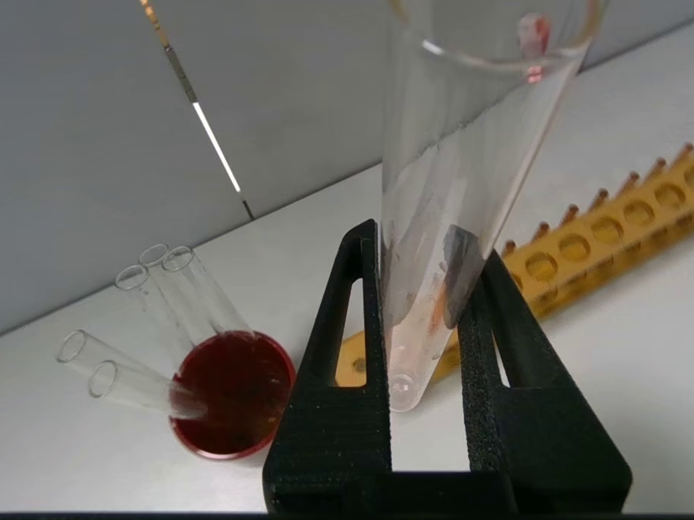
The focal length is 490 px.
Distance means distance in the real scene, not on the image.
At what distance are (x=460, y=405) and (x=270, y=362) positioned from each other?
151 mm

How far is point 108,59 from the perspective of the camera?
302 mm

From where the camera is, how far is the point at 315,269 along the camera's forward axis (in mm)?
446

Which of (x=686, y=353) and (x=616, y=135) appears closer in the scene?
(x=686, y=353)

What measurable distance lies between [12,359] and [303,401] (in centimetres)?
46.4

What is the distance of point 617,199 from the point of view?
344 millimetres

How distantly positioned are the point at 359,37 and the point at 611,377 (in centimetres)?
32.9

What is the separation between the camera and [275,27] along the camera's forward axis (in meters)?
0.330

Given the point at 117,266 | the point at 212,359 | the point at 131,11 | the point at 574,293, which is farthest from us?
the point at 117,266

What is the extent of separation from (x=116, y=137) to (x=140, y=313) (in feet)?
0.557

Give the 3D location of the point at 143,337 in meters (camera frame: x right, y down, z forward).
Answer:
(-0.178, 0.068, 0.435)

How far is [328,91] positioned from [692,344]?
0.359 meters

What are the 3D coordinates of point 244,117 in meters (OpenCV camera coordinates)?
(-0.079, -0.111, 0.378)

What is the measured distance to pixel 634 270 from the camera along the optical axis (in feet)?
1.342

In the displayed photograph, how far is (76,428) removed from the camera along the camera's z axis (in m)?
0.403

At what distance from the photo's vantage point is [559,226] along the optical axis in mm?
339

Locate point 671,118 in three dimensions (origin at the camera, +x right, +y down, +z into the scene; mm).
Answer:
(337, -147, 482)

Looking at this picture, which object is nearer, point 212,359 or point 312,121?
point 212,359

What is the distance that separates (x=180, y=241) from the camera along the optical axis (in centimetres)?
45.9

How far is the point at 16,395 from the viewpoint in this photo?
42.3cm

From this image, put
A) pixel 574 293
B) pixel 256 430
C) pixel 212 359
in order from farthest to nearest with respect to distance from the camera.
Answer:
1. pixel 574 293
2. pixel 256 430
3. pixel 212 359

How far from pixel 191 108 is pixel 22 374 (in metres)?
0.279

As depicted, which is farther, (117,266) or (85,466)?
(117,266)
